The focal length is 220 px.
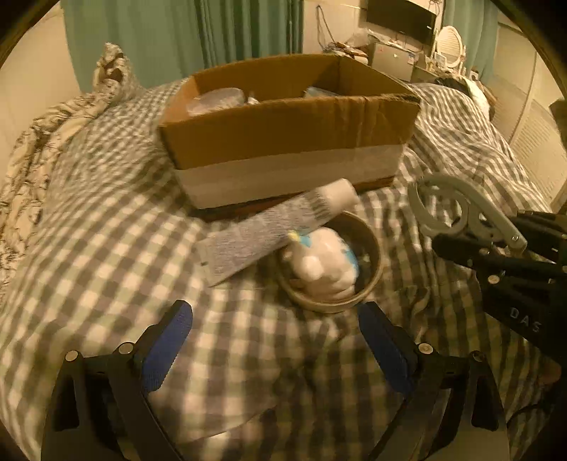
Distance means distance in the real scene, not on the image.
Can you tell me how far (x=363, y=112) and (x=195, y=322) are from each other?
180mm

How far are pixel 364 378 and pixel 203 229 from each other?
173 mm

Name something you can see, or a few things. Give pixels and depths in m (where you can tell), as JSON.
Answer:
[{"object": "floral pillow", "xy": [54, 121]}, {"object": "white plush toy", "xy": [326, 265], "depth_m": 0.133}, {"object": "toothpaste tube", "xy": [269, 233], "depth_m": 0.134}, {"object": "open cardboard box", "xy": [286, 138], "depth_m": 0.142}, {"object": "tan bowl", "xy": [368, 281]}]

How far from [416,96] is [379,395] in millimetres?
227

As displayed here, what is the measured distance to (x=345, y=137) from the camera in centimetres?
14.7

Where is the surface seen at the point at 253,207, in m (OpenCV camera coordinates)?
(-0.020, -0.033, 0.202)

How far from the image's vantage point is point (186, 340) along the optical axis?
0.335 ft

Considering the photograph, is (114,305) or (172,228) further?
(172,228)

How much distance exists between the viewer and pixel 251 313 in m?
0.14

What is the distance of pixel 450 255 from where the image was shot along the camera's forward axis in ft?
0.38

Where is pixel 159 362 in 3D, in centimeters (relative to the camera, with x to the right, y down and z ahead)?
(-4.7, 4.8, 6.9)

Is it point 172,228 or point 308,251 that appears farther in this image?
point 172,228

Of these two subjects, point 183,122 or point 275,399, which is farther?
point 183,122

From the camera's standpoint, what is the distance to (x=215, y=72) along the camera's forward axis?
0.22 m

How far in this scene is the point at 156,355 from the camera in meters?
0.07

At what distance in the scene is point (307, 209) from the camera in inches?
5.11

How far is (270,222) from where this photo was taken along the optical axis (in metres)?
0.13

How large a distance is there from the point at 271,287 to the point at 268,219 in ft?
0.17
